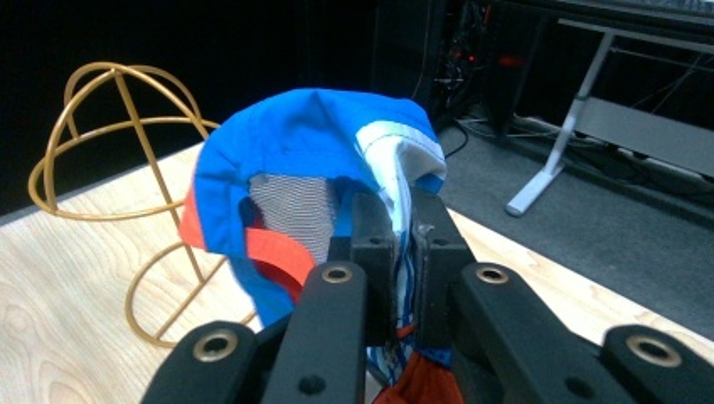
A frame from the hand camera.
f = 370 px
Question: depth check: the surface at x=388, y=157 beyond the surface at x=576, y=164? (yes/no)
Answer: No

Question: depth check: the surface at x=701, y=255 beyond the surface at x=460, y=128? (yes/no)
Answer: No

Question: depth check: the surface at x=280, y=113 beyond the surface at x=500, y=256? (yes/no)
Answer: No

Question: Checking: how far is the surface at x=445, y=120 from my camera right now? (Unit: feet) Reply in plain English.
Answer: Its depth is about 6 ft.

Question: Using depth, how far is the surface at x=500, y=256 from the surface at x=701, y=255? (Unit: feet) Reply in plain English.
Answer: ~5 ft

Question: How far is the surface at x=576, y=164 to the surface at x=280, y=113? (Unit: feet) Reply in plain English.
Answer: Straight line: 6 ft.

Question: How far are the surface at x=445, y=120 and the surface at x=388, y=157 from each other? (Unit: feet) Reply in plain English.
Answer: roughly 6 ft

